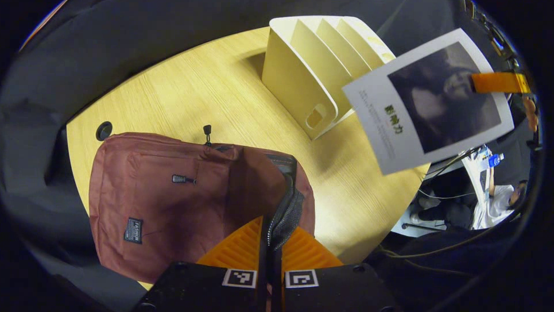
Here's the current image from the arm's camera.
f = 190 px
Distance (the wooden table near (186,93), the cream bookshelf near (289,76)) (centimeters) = 25.2
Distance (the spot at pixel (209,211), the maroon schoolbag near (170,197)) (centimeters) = 6.4
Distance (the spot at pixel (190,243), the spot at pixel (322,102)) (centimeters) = 34.9
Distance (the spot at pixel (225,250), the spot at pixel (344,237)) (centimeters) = 36.8
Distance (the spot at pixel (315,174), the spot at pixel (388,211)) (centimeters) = 26.2
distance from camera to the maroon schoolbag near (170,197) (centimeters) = 23.3
